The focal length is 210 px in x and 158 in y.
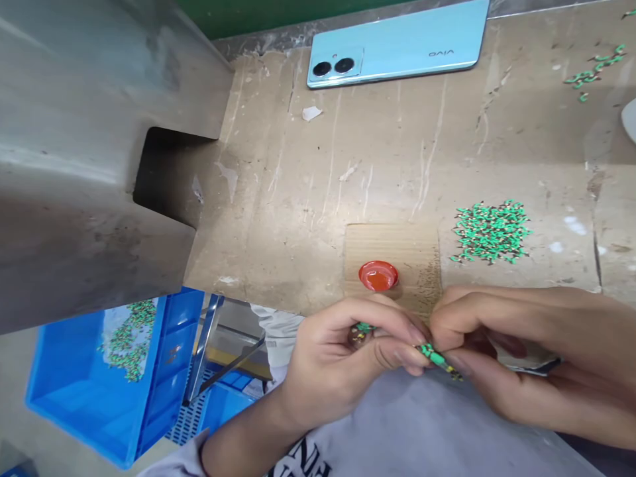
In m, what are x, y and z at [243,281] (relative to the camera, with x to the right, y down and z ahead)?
(-0.094, 0.073, 0.264)

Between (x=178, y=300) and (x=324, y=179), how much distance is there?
0.527m

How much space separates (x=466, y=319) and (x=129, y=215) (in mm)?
296

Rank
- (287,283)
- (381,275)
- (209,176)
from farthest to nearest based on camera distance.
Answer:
(209,176), (287,283), (381,275)

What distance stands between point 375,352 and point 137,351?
94.0 cm

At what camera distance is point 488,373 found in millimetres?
88

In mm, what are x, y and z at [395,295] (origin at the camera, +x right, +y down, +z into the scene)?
(74, 72, 194)

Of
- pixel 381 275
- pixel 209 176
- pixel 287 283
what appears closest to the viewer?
pixel 381 275

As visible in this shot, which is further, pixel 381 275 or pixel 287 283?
pixel 287 283

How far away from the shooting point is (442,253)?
0.192 meters

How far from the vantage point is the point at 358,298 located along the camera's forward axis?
12.5 centimetres

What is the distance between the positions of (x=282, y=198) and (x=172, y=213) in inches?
7.03

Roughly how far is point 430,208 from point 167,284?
0.341 meters

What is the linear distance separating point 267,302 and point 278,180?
0.641 ft

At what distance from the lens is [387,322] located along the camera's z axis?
110mm

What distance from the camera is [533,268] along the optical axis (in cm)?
17.0

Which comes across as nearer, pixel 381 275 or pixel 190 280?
pixel 381 275

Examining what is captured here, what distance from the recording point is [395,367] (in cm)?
11.8

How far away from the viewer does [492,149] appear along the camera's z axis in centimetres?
18.1

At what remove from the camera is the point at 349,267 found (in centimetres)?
21.6

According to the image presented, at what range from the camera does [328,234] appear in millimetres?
229

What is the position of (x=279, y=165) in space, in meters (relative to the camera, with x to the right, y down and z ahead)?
(-0.045, -0.115, 0.249)
